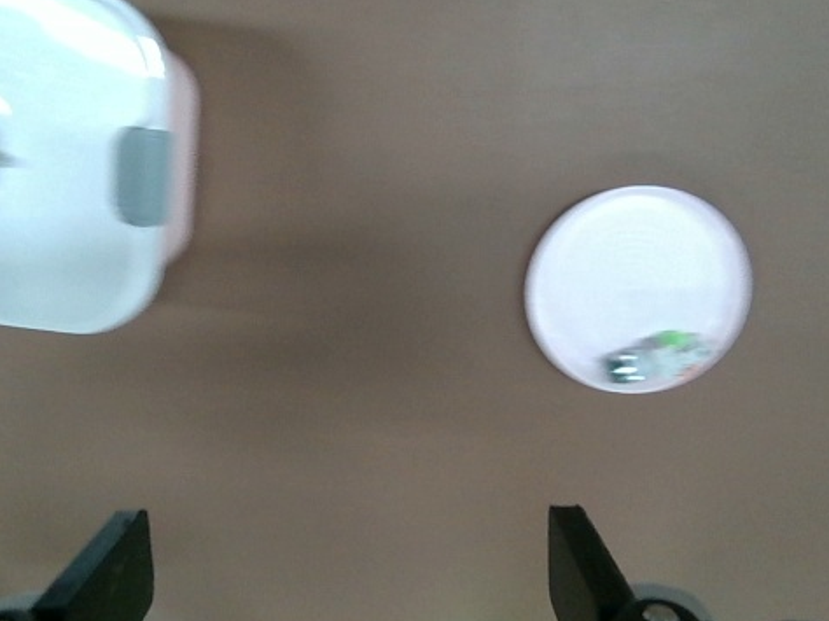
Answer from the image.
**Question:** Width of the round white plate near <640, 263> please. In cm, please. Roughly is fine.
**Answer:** 19

